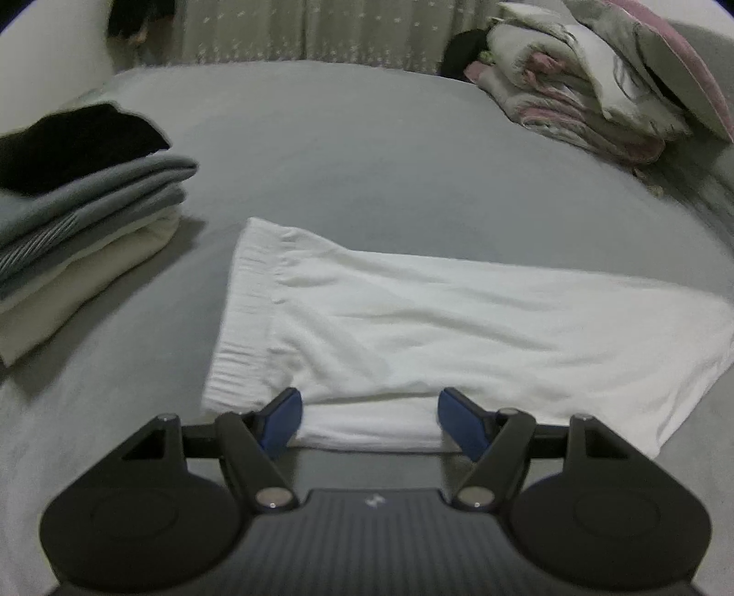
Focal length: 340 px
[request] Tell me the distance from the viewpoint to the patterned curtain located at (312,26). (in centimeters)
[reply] It's 152.2 cm away.
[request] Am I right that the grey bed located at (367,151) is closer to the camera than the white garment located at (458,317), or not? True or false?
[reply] False
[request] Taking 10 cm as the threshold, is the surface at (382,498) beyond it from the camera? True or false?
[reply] False
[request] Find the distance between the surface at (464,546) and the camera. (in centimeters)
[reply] The camera is 4.7 cm from the surface at (464,546).
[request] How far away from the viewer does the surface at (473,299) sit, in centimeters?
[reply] I'd say 22.6 cm.
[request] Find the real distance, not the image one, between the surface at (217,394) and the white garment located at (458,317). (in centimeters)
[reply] Somewhere around 14.5 cm.
